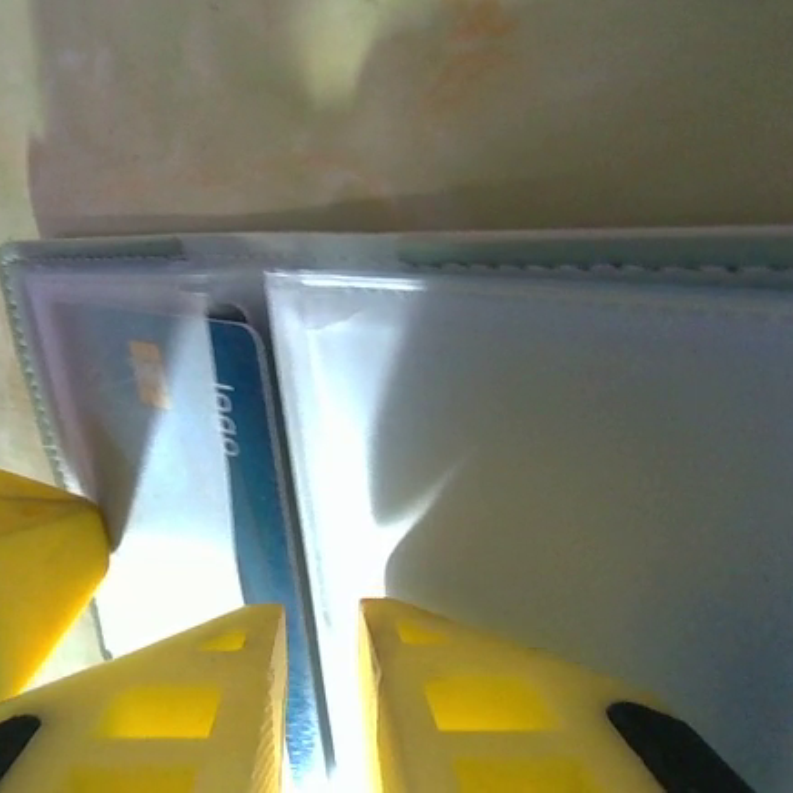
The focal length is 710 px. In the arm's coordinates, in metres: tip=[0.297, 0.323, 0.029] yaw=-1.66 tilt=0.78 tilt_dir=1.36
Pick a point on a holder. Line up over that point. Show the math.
Holder: at (595, 430)
Spot straight below the gripper: (377, 593)
Offset right in the image ≈ 0.027 m
Offset up in the image ≈ 0.034 m
Image right, in the arm's axes = (cos(yaw), sin(yaw)) = (cos(-1.66), sin(-1.66)) = (-0.089, -0.996)
Image up, in the arm's axes = (-sin(yaw), cos(yaw)) = (0.996, -0.089)
Move = offset right × image right + offset up × image up = 0.027 × (-0.089, -0.996) + 0.034 × (0.996, -0.089) = (0.031, -0.030) m
Goal = tip + move = (0.297, 0.323) + (0.031, -0.030) = (0.328, 0.293) m
Length of the move = √(0.031² + (-0.030)²) = 0.043 m
Lined up before moving (within 0.02 m)? 0.043 ≥ 0.02, so no
